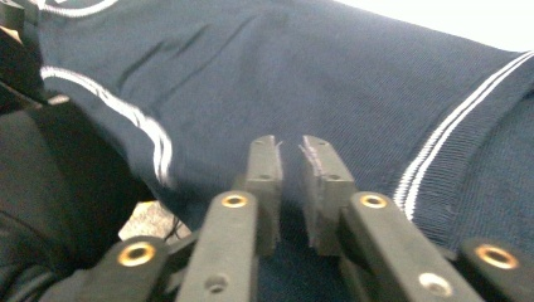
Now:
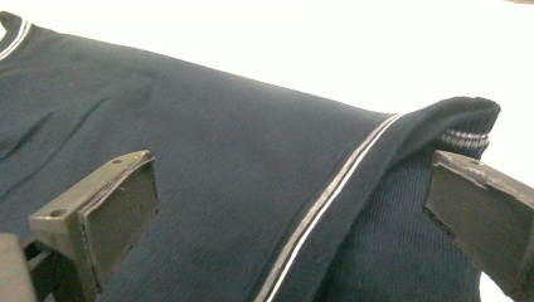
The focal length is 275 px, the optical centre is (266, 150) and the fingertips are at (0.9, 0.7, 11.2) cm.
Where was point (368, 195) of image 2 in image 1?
[509, 106]
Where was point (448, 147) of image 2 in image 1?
out of view
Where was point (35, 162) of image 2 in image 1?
[205, 58]
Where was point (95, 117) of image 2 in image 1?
[247, 30]
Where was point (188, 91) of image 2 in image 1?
[322, 18]
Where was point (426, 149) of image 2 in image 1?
out of view
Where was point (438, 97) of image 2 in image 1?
out of view
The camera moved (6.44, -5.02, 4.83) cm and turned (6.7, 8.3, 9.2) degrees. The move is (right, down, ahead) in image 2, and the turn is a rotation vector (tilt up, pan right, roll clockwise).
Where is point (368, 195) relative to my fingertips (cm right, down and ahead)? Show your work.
Same point in image 1: (509, 106)
Lens distortion: small
Without the rotation = (509, 106) rotated by (-6.7, -8.3, -9.2) degrees = (436, 111)
Parallax in y = 111 - 195 = -84 px
Pixels from centre = 111 - 150 = -39 px
Depth = (focal length * move down - pixels from centre * move ahead) / parallax = (275 * (-5.02) - (-39) * 4.83) / (-84) = (-1380.5 - (-188.37)) / (-84) = -1192.13 / (-84) = 14.2 cm
Right of the camera = (x - centre x) * depth / focal length = (368 - 266) * 14.2 / 275 = 5.3 cm
Down from the camera = (y - centre y) * depth / focal length = (195 - 150) * 14.2 / 275 = 2.3 cm
Offset = (right, down, depth) - fingertips = (5.3, 2.3, 14.2) - (0.9, 0.7, 11.2) = (4.4, 1.6, 3.0) cm
Would the fingertips close on that exact spot? no
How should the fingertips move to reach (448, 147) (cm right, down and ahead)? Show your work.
Same point in image 1: out of view, so can't triangulate
Estimated depth: about 16.3 cm
Right of the camera = (x - centre x) * depth / focal length = (448 - 266) * 16.3 / 275 = 10.8 cm
Down from the camera = (y - centre y) * depth / focal length = (147 - 150) * 16.3 / 275 = -0.2 cm
Offset = (right, down, depth) - fingertips = (10.8, -0.2, 16.3) - (0.9, 0.7, 11.2) = (9.9, -0.9, 5.1) cm
Would the fingertips close on that exact spot? no
